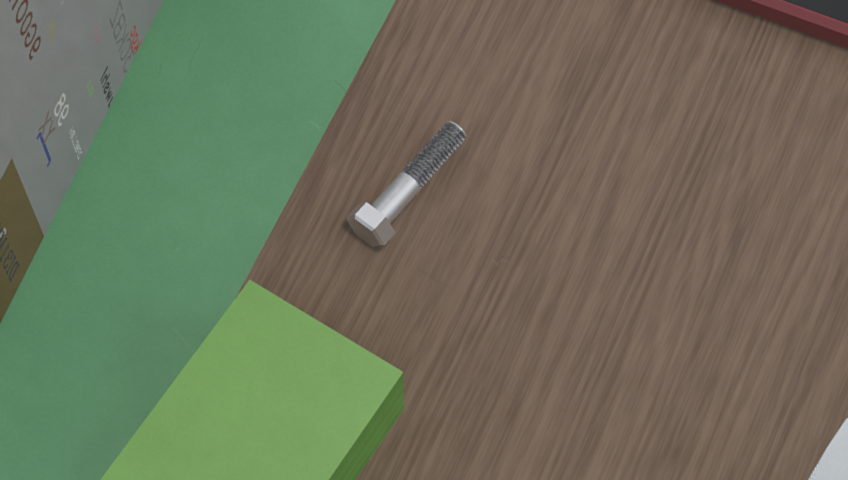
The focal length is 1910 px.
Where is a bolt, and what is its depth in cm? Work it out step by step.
Location: (404, 187)
Opposite edges: (359, 236), (463, 132)
Span in the image = √((463 - 359)² + (236 - 132)²) = 147 px
Actual span ≈ 3.4 cm
Distance from the camera = focal length · actual span / span in the image = 1910 · 3.4 / 147 = 44.2 cm
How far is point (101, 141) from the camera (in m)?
0.432
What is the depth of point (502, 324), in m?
0.412
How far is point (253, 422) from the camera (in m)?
0.380
